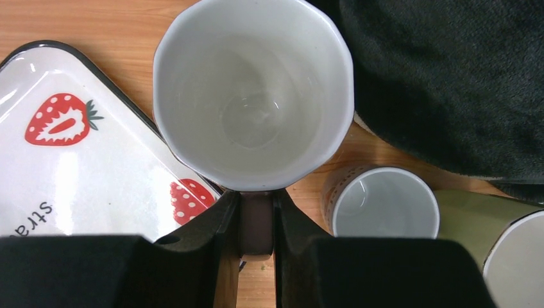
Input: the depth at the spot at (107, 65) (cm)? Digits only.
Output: 24.7
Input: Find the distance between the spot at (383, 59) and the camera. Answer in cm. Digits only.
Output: 20.7
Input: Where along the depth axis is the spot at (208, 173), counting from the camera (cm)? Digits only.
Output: 10.4
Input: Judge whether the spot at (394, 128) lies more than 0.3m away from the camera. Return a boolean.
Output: False
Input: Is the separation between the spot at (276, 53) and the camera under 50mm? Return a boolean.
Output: False
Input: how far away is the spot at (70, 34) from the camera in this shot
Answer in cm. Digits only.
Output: 24.5
